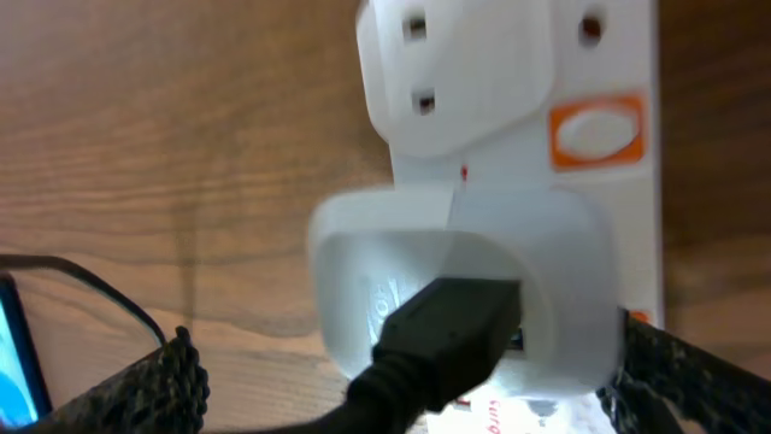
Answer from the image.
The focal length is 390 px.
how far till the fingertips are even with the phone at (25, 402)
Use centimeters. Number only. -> 13.4
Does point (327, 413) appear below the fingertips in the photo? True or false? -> True.
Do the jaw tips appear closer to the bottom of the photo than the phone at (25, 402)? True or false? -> False.
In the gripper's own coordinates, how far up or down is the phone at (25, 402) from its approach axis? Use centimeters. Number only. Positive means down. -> 17.9
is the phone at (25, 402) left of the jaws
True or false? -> True.
